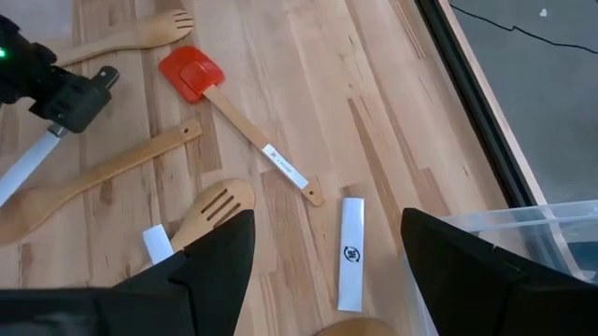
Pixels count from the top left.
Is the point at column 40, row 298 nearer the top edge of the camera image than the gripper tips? Nope.
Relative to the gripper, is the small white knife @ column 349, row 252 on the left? nope
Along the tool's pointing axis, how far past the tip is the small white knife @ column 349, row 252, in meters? 0.195m in the pointing direction.
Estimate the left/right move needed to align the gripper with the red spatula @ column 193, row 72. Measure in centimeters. 16.5cm to the left to line up with the red spatula @ column 193, row 72.
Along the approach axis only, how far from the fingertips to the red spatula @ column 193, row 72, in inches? I'd say 13.6in.
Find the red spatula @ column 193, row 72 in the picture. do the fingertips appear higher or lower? In the picture, the fingertips appear lower than the red spatula @ column 193, row 72.
